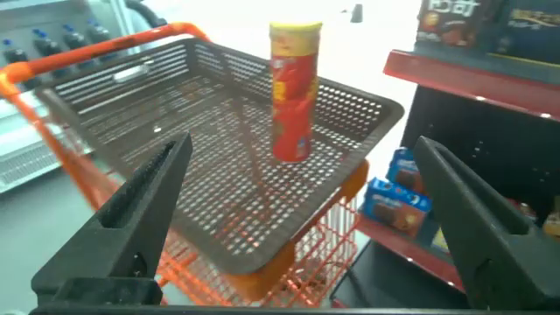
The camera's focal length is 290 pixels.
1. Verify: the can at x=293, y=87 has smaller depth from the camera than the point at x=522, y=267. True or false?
False
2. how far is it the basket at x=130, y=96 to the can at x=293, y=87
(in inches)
Around 15.6 in
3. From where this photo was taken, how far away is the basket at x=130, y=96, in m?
Around 0.588 m
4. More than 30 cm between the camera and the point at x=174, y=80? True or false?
True
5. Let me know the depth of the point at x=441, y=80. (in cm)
Around 43.9 cm
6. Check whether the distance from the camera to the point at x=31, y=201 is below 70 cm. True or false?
False
